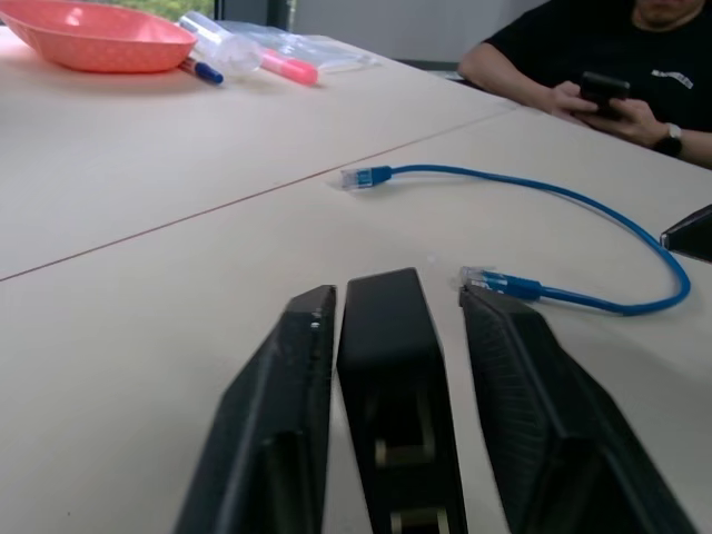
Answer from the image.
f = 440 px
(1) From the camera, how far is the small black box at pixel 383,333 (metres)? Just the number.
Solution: 0.078
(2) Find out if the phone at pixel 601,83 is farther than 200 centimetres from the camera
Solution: No
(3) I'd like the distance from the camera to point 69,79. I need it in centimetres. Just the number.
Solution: 37.0
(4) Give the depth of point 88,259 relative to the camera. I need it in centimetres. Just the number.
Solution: 18.5
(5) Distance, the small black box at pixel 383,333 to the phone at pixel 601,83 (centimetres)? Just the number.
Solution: 93.6
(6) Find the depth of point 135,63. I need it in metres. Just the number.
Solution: 0.404
